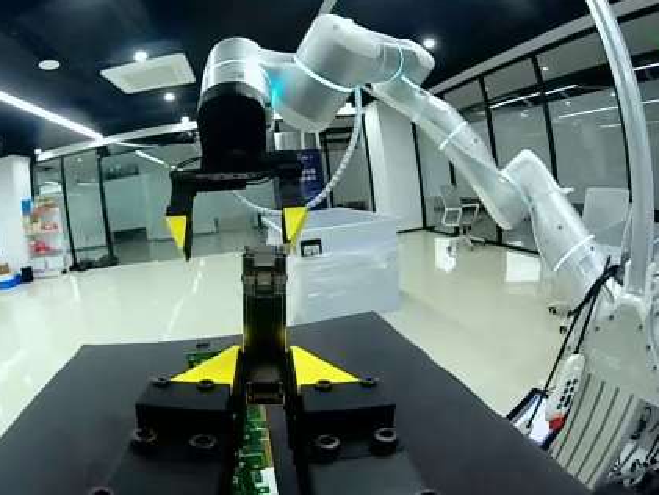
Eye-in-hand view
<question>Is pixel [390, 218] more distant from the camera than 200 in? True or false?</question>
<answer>false</answer>
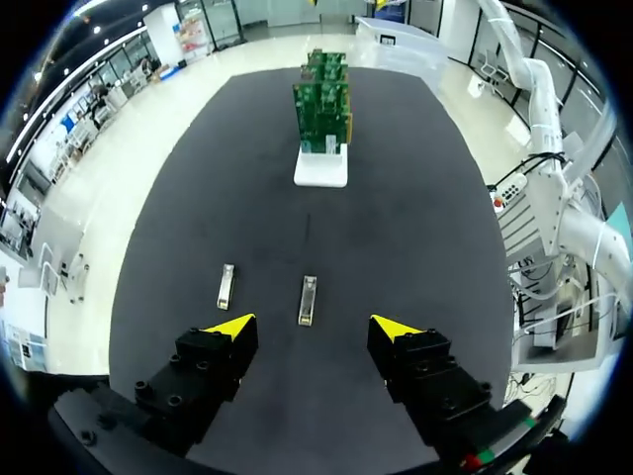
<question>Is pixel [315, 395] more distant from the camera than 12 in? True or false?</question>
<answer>false</answer>
